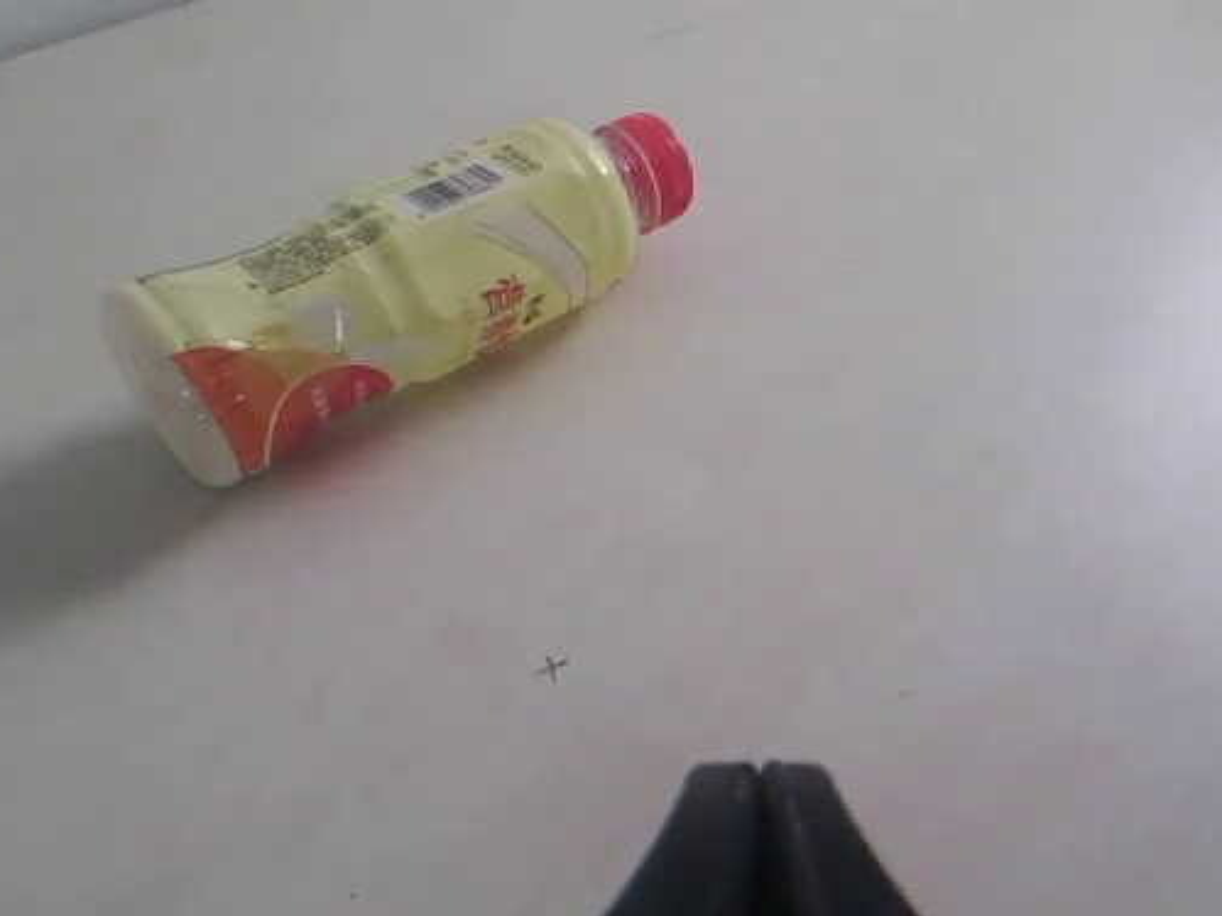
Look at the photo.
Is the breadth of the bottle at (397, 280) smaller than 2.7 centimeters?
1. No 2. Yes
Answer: 1
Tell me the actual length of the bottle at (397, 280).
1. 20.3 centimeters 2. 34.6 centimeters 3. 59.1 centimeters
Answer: 1
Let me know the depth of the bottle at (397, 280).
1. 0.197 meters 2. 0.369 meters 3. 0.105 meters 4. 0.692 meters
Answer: 2
